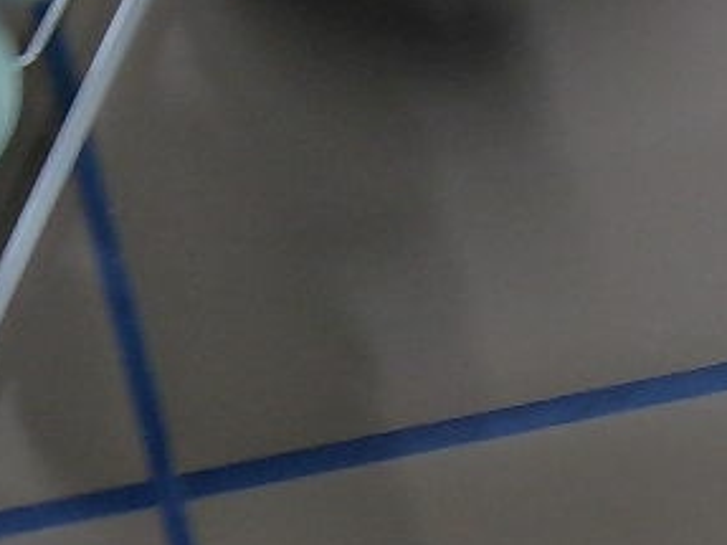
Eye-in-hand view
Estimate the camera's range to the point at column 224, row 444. about 16.4 inches
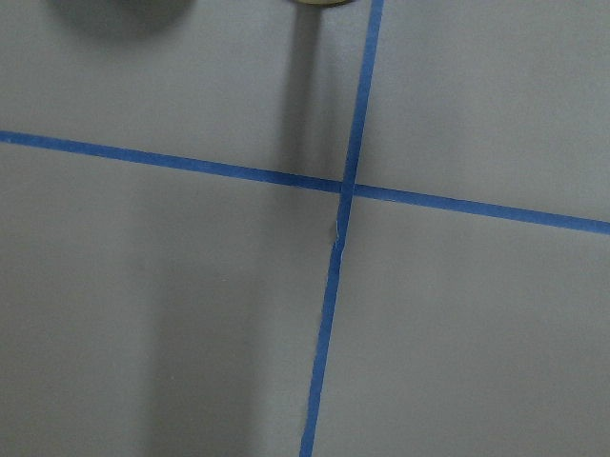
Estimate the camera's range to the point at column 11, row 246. about 14.5 inches
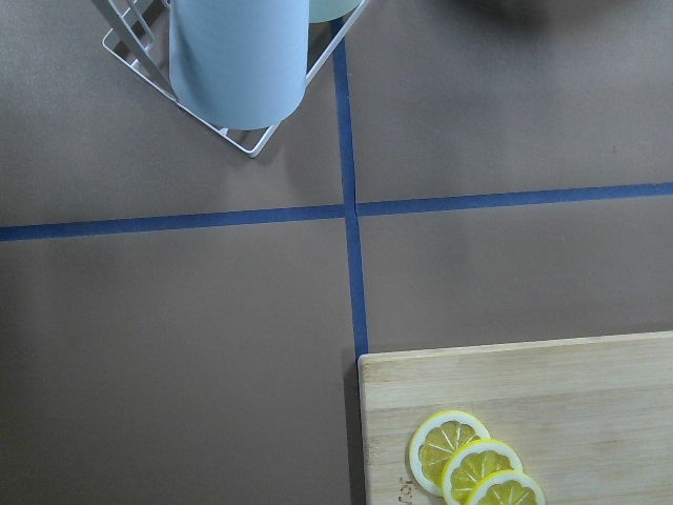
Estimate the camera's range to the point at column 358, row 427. about 13.9 inches
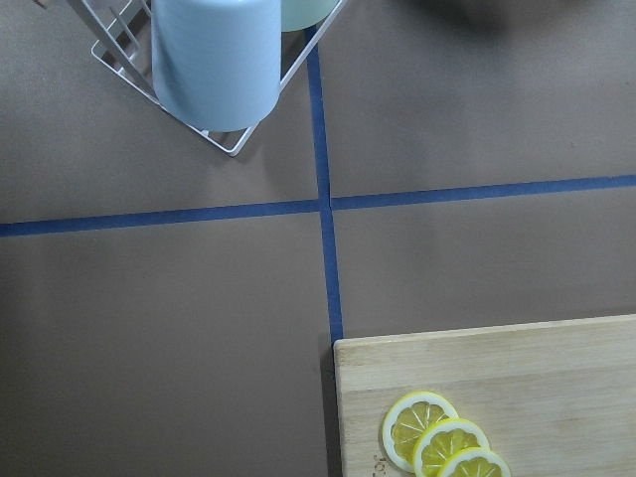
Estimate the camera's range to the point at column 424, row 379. about 13.7 inches
